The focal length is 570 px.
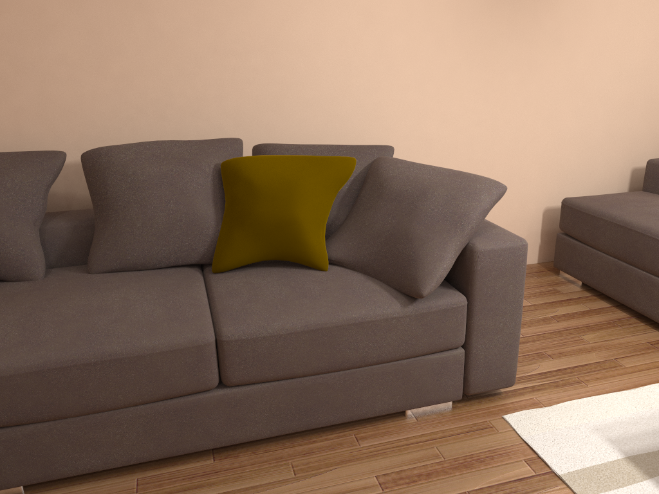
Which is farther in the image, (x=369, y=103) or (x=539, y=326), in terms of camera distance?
(x=369, y=103)

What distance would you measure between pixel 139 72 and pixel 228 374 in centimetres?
181

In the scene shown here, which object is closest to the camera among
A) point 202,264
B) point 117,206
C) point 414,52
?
point 117,206

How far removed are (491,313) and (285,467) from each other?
1.04 metres

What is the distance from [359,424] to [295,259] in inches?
30.1

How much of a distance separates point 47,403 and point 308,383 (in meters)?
0.93

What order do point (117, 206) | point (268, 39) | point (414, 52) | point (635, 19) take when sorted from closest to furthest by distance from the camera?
point (117, 206) → point (268, 39) → point (414, 52) → point (635, 19)

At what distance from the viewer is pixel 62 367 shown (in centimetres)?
194

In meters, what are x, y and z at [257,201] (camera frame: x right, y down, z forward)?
(-0.32, -0.21, 2.55)

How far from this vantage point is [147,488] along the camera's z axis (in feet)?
6.89

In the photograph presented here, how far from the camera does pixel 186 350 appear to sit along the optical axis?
205 centimetres

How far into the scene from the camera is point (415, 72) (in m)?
3.48

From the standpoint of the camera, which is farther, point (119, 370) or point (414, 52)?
point (414, 52)

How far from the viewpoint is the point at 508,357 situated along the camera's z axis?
97.7 inches

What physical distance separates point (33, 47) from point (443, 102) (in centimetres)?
232

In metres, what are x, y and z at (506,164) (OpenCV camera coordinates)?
(1.19, -0.56, 3.84)

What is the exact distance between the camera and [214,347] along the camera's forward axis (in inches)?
82.8

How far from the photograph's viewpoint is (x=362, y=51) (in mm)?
3350

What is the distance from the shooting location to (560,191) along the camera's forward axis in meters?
4.03

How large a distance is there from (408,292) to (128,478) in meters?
1.29

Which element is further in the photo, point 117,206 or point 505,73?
point 505,73

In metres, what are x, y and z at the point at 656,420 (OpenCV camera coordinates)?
(1.37, 0.73, 2.39)

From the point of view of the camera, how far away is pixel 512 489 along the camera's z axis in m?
2.05
